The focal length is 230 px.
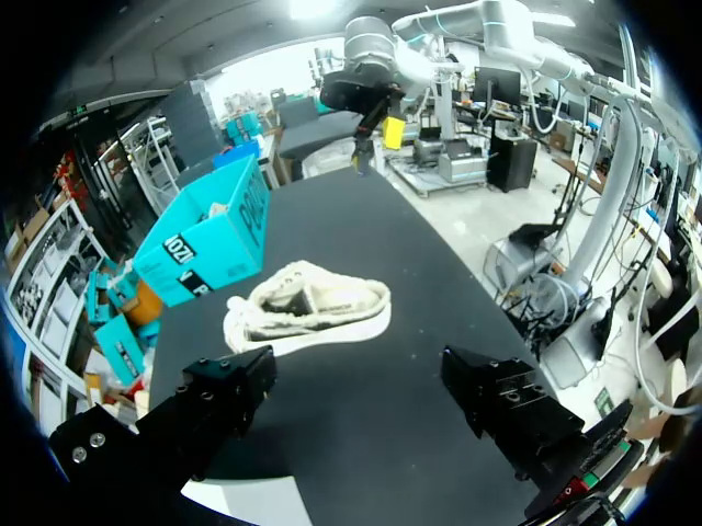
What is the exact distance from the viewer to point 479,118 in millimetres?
1605

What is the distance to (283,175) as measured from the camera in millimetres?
1535

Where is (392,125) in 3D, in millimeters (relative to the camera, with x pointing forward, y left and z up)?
(231, -40, 167)

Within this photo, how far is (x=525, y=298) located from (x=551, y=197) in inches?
69.47

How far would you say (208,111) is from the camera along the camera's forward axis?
1.045 metres

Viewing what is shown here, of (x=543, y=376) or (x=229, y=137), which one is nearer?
(x=543, y=376)

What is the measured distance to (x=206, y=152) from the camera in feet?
4.023

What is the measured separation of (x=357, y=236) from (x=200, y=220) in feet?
1.867

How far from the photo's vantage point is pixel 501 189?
1.805m

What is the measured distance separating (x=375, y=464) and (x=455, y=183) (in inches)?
82.14

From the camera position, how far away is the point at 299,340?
299mm

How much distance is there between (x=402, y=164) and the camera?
7.341ft

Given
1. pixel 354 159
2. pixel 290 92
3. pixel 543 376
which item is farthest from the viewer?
pixel 290 92

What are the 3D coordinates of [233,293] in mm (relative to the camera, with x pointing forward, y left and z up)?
(430, 257, -49)

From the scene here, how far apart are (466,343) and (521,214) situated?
188.3cm

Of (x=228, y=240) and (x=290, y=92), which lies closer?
(x=228, y=240)

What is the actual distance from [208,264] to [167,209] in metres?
0.315

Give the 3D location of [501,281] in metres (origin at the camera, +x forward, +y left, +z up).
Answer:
(0.974, -0.701, -0.057)

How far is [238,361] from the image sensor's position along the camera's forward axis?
0.079m

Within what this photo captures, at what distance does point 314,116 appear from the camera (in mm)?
1806

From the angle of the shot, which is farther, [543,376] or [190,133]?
[190,133]

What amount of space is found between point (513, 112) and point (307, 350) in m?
5.011

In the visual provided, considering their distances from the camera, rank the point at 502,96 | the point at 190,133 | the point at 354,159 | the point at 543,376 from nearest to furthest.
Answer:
the point at 543,376 → the point at 354,159 → the point at 190,133 → the point at 502,96
